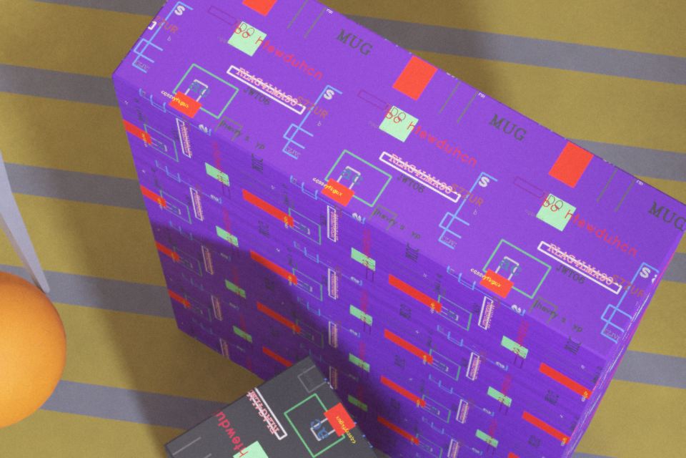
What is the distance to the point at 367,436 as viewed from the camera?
0.835 meters

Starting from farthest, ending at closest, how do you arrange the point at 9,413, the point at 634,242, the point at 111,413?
1. the point at 111,413
2. the point at 9,413
3. the point at 634,242

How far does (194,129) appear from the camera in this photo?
2.001ft

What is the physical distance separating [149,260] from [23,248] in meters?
0.152

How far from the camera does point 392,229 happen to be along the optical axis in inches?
23.22

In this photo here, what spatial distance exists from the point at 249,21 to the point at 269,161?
0.053 metres

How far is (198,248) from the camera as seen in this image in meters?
0.730

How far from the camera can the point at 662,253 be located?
587 mm

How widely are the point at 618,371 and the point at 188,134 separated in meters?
0.321

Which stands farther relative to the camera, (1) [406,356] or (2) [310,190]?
(1) [406,356]

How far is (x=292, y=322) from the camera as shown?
74.4 centimetres

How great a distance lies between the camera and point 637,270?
1.918ft

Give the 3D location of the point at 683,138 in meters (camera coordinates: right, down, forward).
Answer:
(0.172, -0.046, 0.905)

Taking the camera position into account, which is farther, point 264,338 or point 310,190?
point 264,338

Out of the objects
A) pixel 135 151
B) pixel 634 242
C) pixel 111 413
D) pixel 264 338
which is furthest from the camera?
pixel 111 413

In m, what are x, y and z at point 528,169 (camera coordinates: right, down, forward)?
(0.062, -0.020, 0.598)

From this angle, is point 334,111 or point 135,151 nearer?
point 334,111

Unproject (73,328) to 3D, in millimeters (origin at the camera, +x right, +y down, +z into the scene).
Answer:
(-130, 48, 867)

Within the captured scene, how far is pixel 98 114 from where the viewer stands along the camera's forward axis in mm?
909

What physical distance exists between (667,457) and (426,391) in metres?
0.180

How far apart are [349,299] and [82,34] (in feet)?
1.031

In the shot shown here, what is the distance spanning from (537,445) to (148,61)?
8.54 inches

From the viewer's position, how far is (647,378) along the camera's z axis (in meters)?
0.859
